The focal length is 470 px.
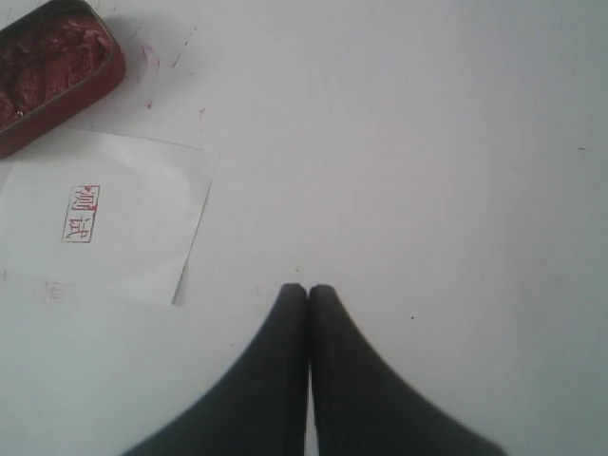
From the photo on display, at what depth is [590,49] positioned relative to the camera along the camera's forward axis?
30.9 cm

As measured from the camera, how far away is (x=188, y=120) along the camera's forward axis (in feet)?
1.06

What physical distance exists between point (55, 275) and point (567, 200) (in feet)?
1.03

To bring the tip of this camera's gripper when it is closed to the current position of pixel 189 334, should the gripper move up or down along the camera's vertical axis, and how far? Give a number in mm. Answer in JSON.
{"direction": "down", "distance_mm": 40}

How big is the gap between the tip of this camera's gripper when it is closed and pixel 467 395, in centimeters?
16.7

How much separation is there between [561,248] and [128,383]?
25.8 cm

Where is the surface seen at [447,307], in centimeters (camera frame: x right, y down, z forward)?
(8.1, 5.5, 26.4)

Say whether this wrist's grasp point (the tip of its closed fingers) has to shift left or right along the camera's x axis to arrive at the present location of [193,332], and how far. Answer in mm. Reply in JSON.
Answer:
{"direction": "left", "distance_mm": 66}

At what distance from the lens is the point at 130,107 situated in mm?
332

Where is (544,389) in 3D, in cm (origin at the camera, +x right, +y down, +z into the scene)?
(12.6, 9.3, 24.6)

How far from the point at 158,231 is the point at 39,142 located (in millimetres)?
115

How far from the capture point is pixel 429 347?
10.17 inches

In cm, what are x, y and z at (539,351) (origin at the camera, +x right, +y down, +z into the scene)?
(12.6, 7.6, 25.2)

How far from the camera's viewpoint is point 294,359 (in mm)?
82

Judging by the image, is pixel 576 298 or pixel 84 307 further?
pixel 84 307

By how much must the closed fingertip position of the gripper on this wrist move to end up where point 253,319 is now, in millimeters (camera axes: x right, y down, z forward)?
(-31, 31, 154)

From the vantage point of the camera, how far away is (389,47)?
32.6 centimetres

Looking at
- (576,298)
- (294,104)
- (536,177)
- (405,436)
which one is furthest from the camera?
(294,104)

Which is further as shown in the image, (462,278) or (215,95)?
(215,95)

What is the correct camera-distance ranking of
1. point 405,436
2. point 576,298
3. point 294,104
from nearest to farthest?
1. point 405,436
2. point 576,298
3. point 294,104

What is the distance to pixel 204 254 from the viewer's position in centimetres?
29.0

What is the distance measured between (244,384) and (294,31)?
307 mm

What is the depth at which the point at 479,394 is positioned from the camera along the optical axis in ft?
0.81

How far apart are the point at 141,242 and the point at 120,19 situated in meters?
0.18

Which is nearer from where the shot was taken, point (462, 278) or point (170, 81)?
point (462, 278)

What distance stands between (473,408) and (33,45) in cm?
37.7

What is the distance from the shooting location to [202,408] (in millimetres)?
68
